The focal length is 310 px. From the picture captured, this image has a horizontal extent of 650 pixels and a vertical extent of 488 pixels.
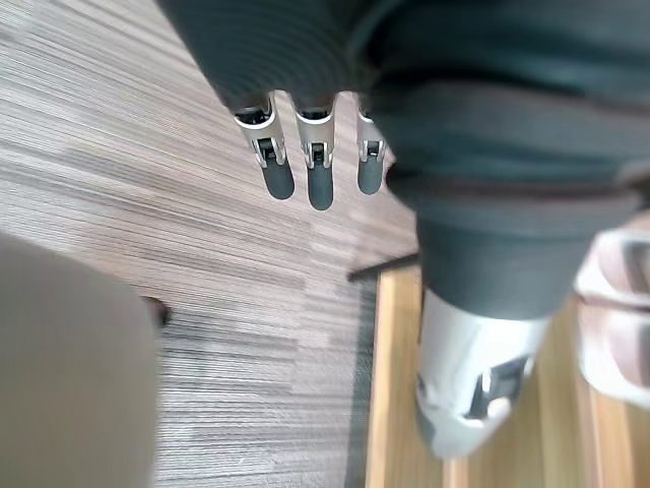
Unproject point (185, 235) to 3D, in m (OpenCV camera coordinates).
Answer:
(-0.275, -0.034, 0.566)

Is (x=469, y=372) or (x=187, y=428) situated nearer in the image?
(x=469, y=372)

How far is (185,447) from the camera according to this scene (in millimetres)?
497

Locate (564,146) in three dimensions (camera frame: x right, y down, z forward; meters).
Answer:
(0.033, -0.015, 0.045)

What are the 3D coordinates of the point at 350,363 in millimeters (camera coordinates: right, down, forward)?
(34, 244, 691)

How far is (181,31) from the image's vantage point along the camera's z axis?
6.0 centimetres

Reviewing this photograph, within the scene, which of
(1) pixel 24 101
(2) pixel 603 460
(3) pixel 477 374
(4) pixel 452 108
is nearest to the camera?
(4) pixel 452 108

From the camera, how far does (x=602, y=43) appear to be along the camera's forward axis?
0.042 metres

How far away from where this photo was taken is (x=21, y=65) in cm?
48.8

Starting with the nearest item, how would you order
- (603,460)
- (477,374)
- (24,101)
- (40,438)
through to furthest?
(477,374), (40,438), (603,460), (24,101)

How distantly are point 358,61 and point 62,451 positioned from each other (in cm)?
17.7

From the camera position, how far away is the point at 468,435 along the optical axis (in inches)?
3.34

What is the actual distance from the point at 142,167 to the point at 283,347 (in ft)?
1.388

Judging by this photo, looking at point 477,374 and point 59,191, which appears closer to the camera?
point 477,374

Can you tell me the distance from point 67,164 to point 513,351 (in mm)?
654

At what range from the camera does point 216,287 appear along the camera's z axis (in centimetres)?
57.5

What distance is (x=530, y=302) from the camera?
61 mm

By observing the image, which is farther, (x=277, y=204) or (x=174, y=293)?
(x=277, y=204)

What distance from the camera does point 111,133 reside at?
538mm

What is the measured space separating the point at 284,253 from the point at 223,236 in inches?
5.13

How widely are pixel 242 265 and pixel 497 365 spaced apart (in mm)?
585

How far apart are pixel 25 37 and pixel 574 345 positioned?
0.906m

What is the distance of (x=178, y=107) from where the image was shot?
0.613 meters
